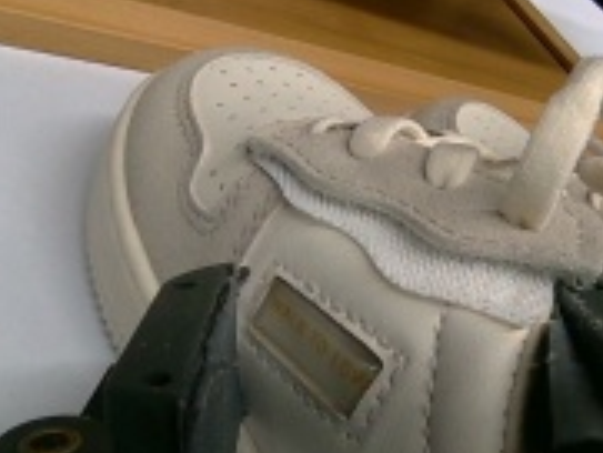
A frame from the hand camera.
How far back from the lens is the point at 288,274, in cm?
Around 9.8 cm.
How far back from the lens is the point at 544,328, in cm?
Around 8.8 cm.
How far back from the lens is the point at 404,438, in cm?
Around 8.5 cm.
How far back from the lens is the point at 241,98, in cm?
Around 14.3 cm.
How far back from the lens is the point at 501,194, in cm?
Around 10.1 cm.
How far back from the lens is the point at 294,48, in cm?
Around 23.9 cm.
